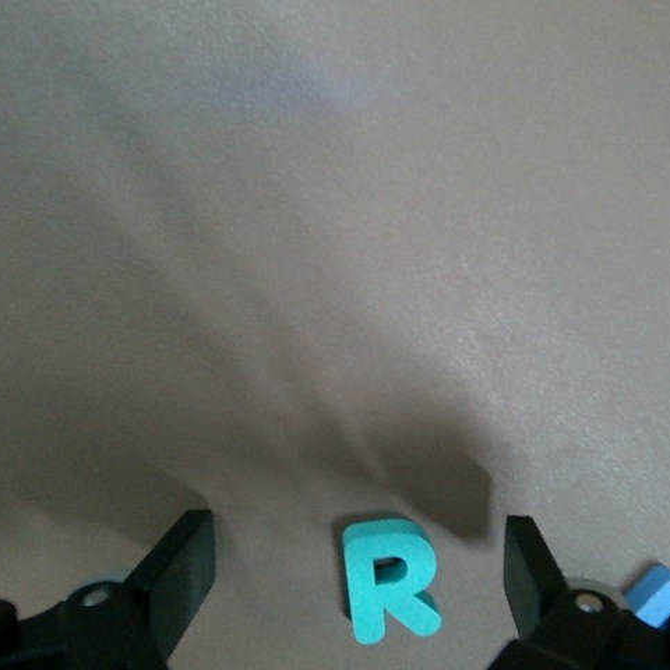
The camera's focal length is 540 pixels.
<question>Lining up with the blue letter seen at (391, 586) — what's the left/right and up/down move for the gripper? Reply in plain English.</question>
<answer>Translate 1.0 centimeters right and 0.5 centimeters down.</answer>
